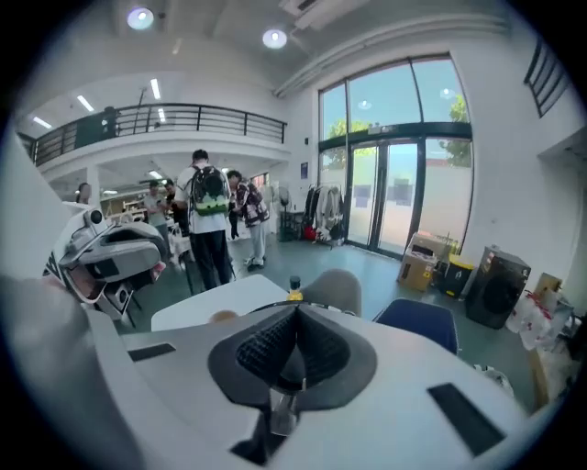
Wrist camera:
- Work out how far pixel column 354, row 226 is from the camera's viewpoint.
a) 11.7 ft
b) 20.4 ft
- a) 11.7 ft
- Could you check which is nearer to the camera, pixel column 384, row 208 or pixel column 248, row 162?
a) pixel column 384, row 208
b) pixel column 248, row 162
- a) pixel column 384, row 208
- What's the depth to pixel column 297, row 139?
a) 6.8 ft
b) 9.6 ft
c) 4.9 ft
d) 13.4 ft
- d) 13.4 ft
- Estimate depth: pixel column 340, row 128.
a) 10.5 ft
b) 6.3 ft
- a) 10.5 ft
- What's nearer the camera in this picture, pixel column 404, row 132 or pixel column 329, row 155?
a) pixel column 404, row 132
b) pixel column 329, row 155
- a) pixel column 404, row 132
